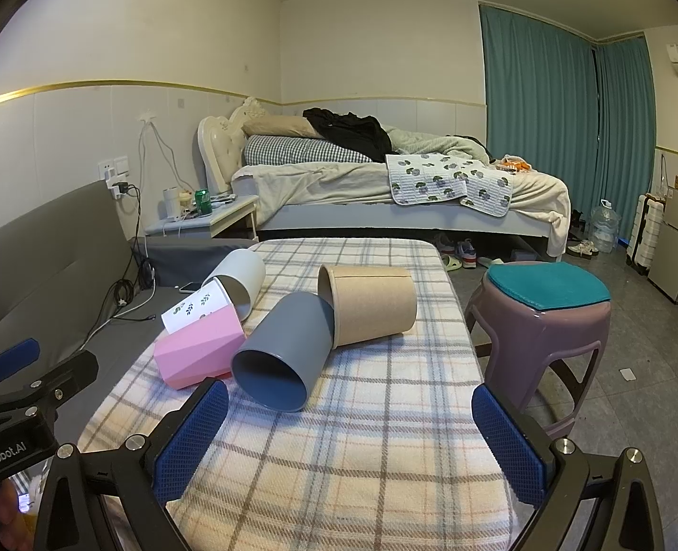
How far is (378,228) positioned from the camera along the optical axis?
161.7 cm

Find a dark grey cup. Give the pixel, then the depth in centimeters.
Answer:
(280,352), 20.7 centimeters

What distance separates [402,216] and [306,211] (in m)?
0.501

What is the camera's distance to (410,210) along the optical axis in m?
1.449

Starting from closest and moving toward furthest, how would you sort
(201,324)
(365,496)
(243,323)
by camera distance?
(365,496)
(201,324)
(243,323)

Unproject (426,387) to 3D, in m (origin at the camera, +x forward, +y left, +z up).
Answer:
(0.245, -0.080, -0.102)

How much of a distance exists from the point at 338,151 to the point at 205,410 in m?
1.662

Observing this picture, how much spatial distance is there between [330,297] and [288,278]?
177 mm

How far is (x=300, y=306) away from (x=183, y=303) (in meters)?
0.145

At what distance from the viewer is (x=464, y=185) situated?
1.311 metres

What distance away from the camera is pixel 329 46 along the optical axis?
234.0 cm

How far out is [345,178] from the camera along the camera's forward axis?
147.1cm

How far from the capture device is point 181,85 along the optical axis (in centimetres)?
118.7

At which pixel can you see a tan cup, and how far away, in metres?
(370, 305), 0.273 metres

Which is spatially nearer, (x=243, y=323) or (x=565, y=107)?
(x=243, y=323)

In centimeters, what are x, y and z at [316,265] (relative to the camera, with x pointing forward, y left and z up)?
(50.6, 3.9, 1.7)

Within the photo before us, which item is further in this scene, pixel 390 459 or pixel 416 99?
pixel 416 99

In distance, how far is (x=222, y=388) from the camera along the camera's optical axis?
102mm

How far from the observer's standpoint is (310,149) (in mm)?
1598
